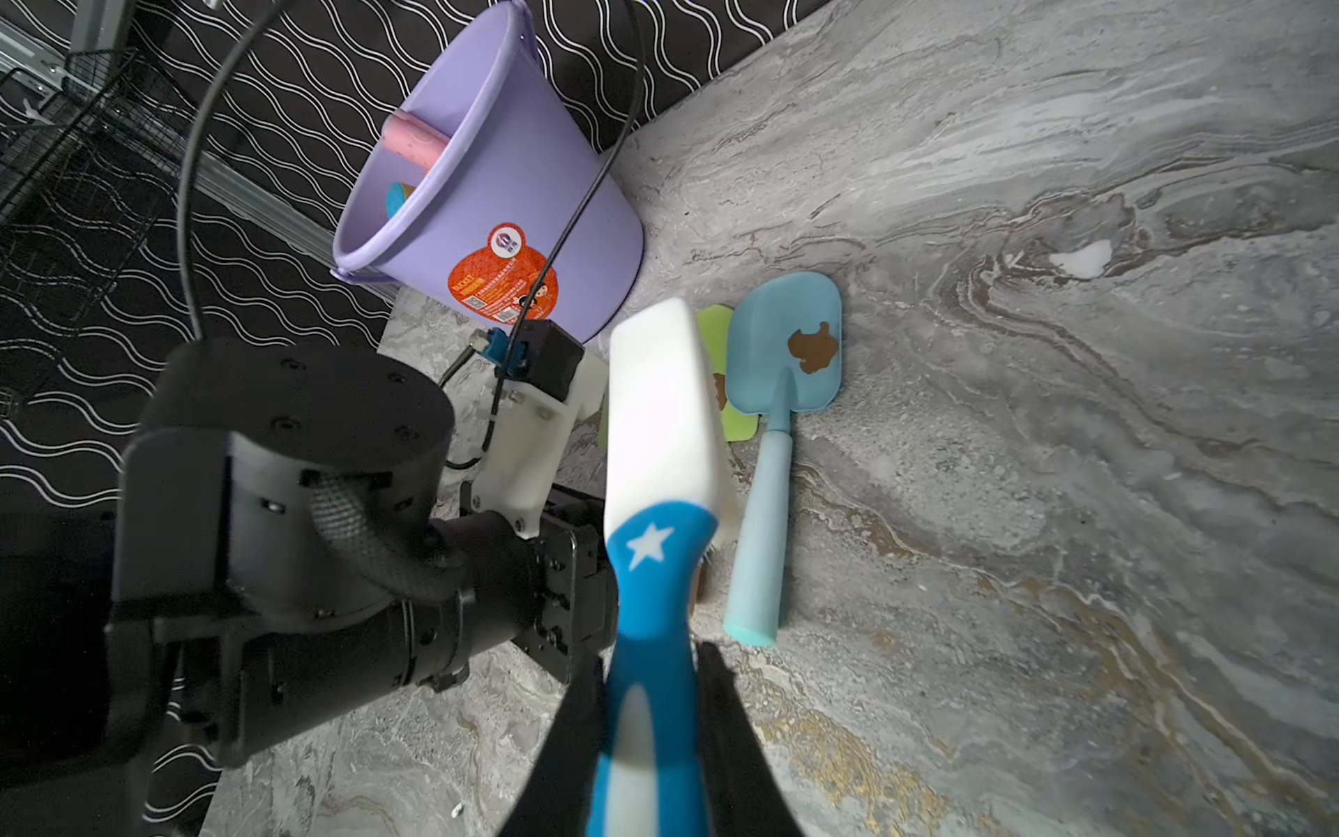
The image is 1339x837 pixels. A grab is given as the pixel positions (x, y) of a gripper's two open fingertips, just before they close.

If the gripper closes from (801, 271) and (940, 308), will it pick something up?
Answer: No

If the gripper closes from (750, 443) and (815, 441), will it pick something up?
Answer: Yes

